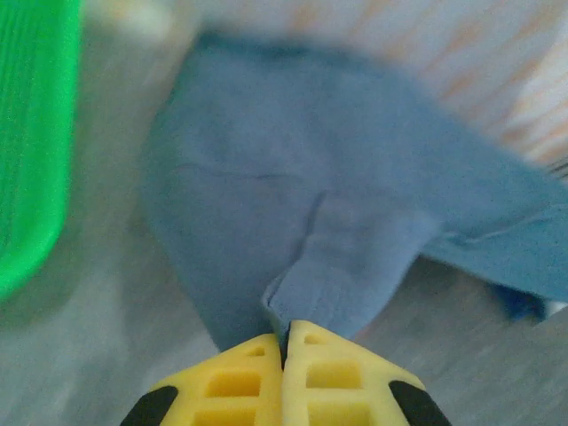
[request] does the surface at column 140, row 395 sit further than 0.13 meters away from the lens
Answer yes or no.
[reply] yes
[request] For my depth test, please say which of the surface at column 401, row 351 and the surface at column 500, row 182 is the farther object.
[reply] the surface at column 401, row 351
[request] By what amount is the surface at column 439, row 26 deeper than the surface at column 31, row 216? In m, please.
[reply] 0.227 meters
